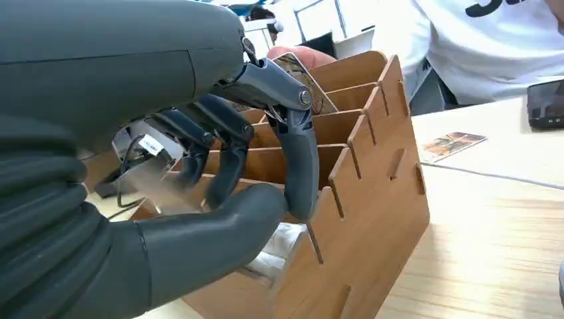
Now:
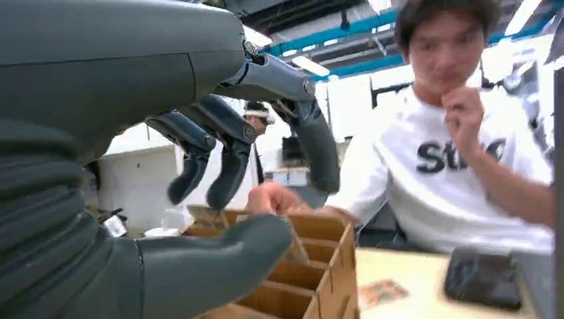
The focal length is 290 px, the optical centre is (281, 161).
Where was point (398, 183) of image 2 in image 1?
[443, 37]
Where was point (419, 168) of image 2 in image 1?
[469, 11]
